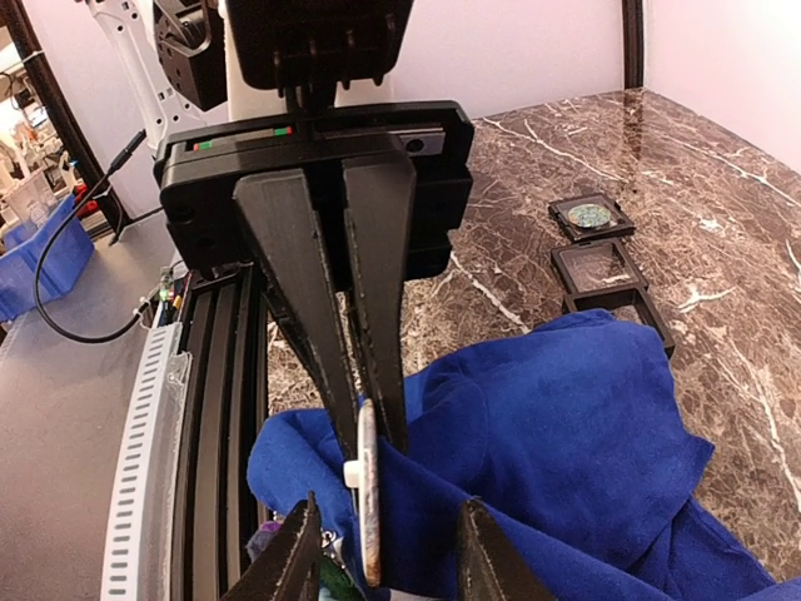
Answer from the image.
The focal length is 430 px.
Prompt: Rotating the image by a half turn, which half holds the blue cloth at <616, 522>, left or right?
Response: left

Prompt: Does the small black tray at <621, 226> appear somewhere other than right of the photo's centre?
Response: no

